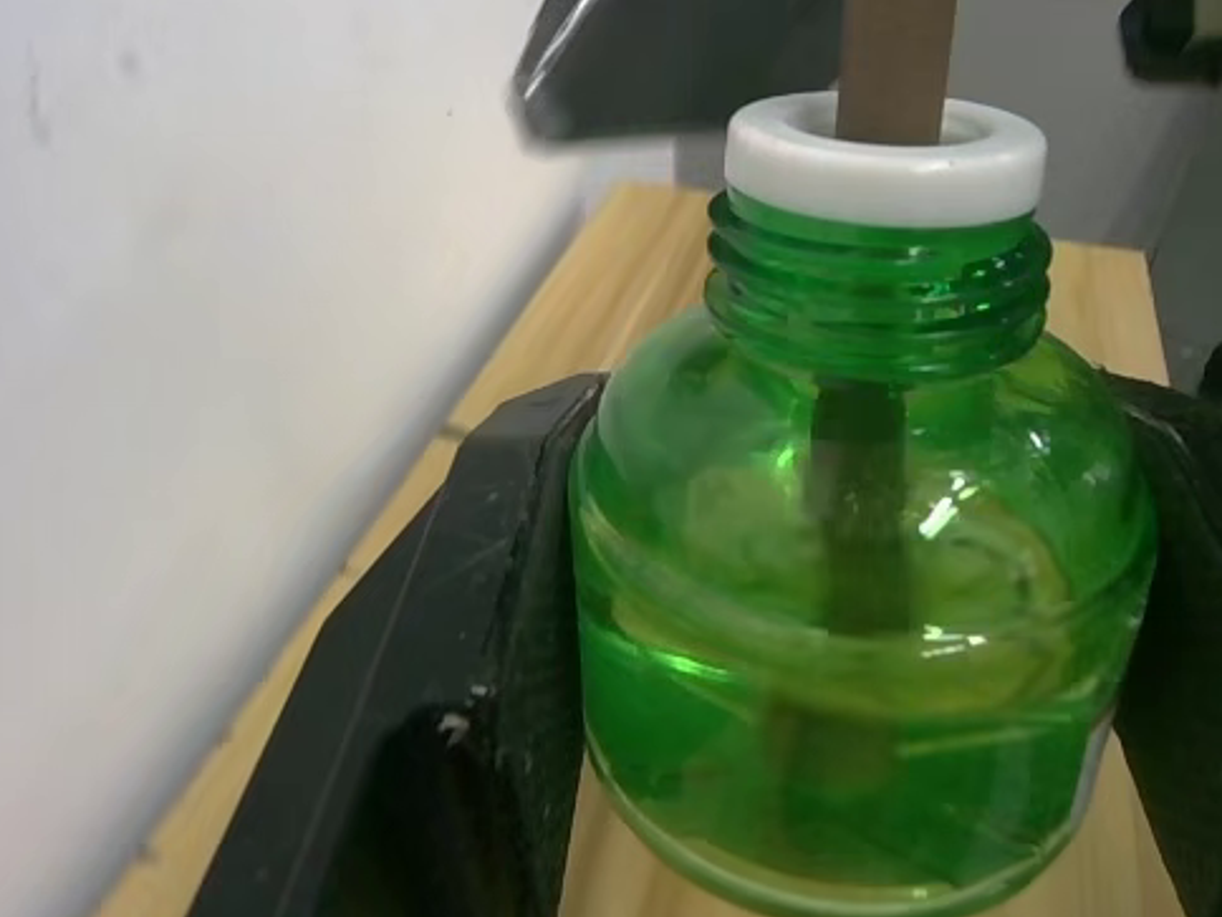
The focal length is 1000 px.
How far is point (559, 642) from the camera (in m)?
0.071
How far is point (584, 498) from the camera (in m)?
0.071
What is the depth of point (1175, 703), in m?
0.070
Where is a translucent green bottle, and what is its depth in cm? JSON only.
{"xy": [783, 582], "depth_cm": 6.4}
